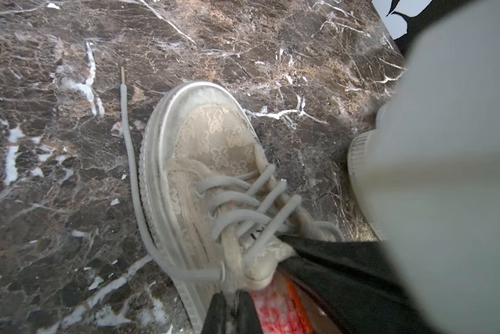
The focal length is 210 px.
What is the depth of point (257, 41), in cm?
28.6
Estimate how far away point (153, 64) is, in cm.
20.8
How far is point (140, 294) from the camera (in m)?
0.145
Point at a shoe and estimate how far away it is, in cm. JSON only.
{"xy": [218, 205], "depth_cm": 11.1}
